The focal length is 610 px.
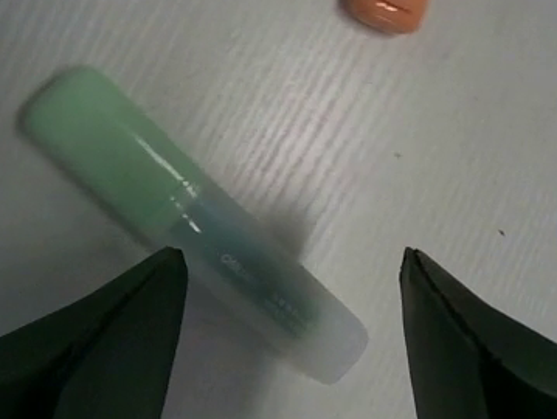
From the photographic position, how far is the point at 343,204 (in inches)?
7.63

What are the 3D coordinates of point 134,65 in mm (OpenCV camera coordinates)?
(-40, -40, 173)

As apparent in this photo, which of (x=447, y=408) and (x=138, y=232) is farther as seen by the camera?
(x=138, y=232)

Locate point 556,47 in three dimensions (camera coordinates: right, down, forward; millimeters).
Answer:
(99, -58, 208)

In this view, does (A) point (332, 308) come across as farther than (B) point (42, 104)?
Yes

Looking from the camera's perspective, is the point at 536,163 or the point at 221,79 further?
the point at 536,163

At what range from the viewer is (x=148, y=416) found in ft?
0.398

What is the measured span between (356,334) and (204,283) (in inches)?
2.17

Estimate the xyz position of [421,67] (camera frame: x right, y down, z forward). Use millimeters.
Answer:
(47, -47, 196)

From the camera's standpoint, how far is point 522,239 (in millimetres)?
213

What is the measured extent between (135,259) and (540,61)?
0.152 metres

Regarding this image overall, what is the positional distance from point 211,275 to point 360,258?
52mm

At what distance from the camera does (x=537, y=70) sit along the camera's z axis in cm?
20.7

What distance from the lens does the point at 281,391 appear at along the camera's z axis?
19.6 cm

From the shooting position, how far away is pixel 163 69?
0.574 feet

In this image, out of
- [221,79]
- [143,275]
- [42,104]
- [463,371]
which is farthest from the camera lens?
[221,79]

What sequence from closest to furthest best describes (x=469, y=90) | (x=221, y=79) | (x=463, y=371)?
(x=463, y=371) < (x=221, y=79) < (x=469, y=90)

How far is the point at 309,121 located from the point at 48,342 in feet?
0.381

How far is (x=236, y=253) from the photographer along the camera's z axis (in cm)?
17.6

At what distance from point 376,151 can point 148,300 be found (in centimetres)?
10.1

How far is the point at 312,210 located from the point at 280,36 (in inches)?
2.13

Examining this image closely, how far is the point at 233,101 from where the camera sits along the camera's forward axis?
0.181 m

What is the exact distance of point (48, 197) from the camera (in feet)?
0.562
